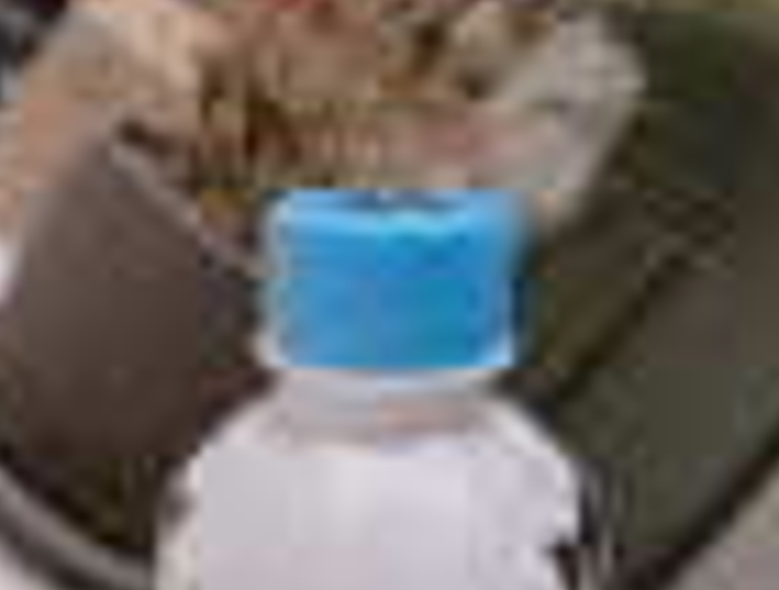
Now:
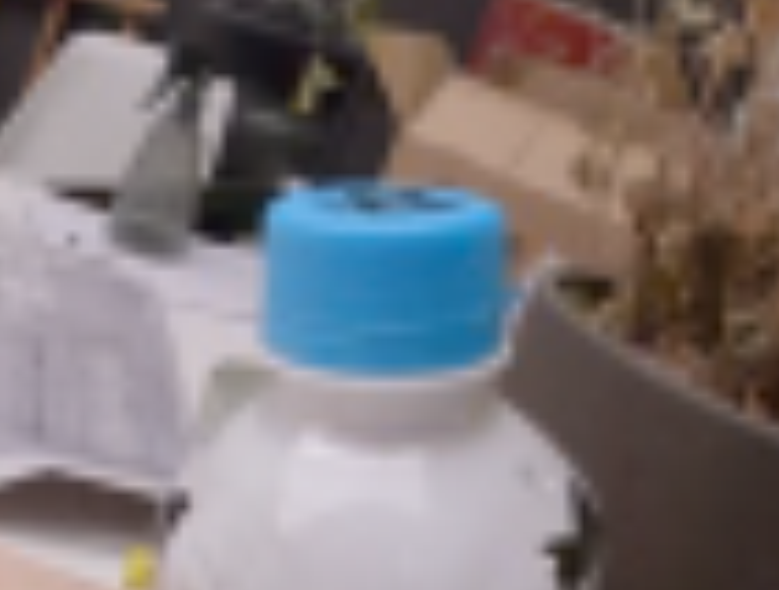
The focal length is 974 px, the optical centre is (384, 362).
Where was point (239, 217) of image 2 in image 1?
out of view
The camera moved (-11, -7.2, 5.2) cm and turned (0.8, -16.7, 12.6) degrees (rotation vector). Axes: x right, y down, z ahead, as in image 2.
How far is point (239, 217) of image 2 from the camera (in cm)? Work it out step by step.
In image 1: out of view, so can't triangulate
Depth: about 171.7 cm
